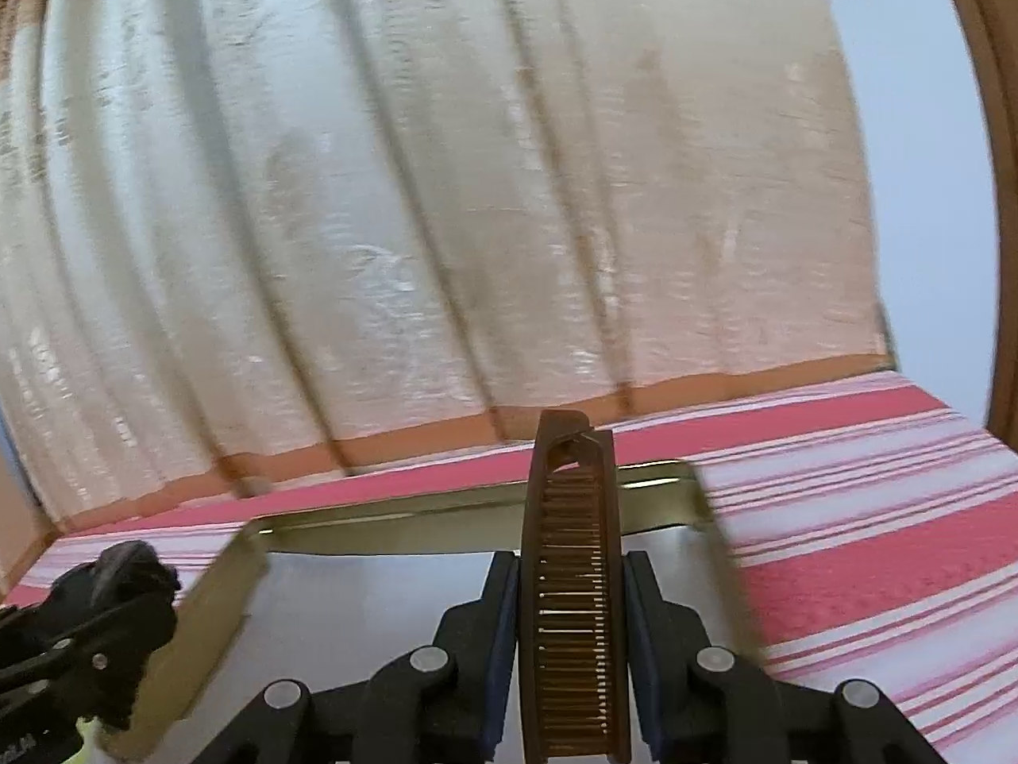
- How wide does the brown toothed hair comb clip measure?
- 2.4 centimeters, roughly.
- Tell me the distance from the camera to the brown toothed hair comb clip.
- 10.7 centimeters, roughly.
